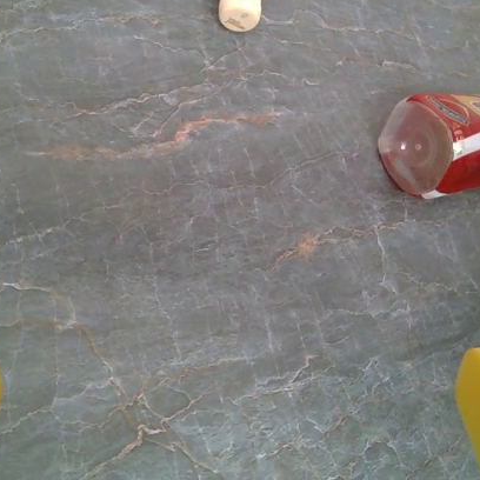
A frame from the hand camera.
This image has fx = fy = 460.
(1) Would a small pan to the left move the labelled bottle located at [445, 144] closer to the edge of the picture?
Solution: yes
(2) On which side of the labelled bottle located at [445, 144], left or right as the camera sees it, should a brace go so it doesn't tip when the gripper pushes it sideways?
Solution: right
